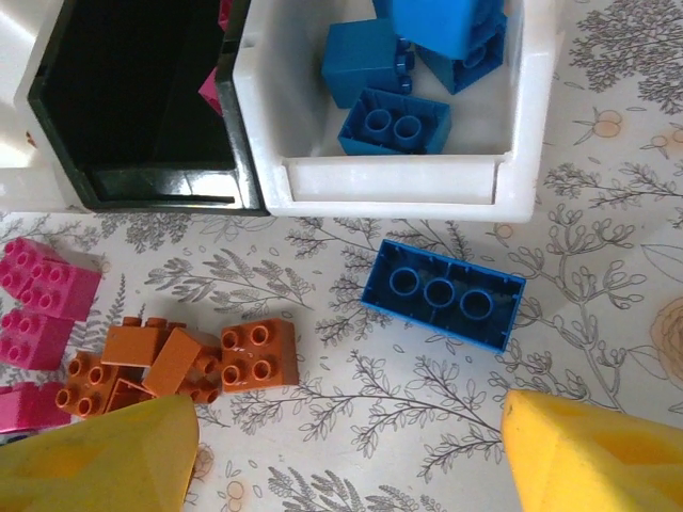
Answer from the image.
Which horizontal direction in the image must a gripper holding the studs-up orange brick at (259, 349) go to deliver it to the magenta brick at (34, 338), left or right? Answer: left
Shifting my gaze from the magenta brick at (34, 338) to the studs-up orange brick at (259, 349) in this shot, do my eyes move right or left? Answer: right
